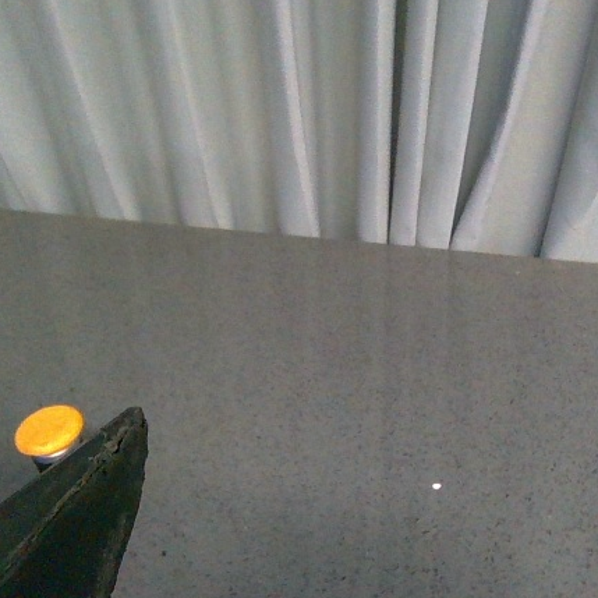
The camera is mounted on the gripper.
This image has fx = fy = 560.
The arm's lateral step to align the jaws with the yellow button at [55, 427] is 17.1 cm left.
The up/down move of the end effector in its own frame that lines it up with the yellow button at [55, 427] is 15.6 cm down.
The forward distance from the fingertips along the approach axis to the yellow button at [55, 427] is 16.7 cm.
